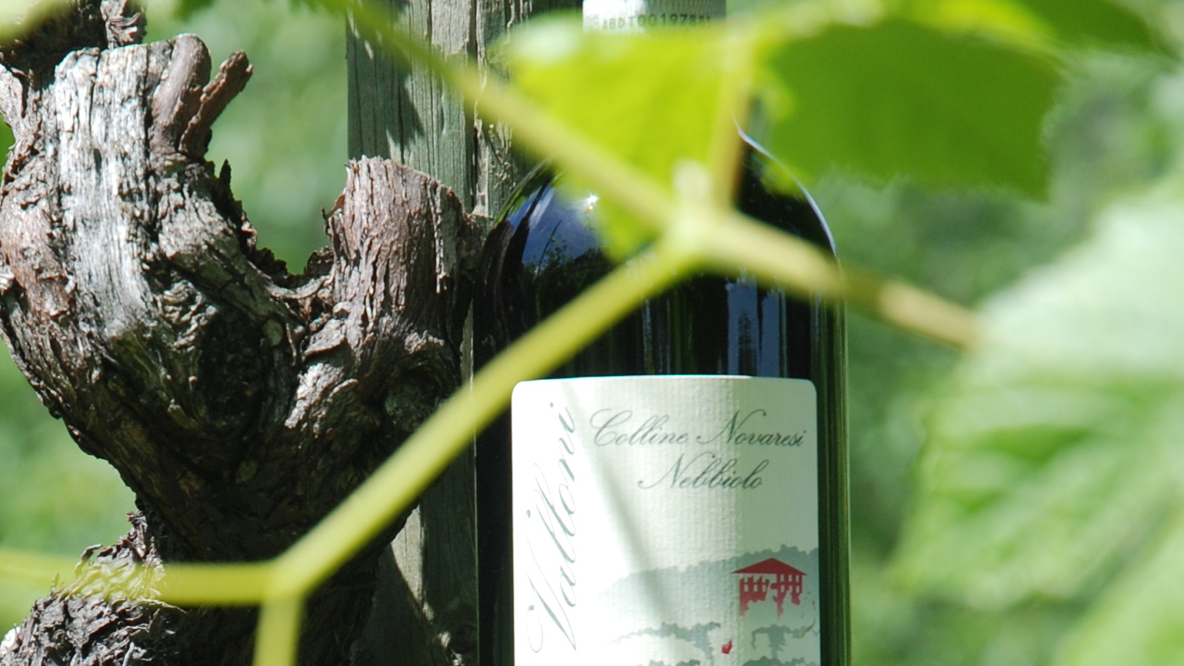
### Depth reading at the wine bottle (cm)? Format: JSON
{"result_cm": 69.1}

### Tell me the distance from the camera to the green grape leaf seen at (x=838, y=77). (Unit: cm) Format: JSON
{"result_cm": 49.2}

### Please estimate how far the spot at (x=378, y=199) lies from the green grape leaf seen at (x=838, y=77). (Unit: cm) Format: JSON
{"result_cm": 26.1}

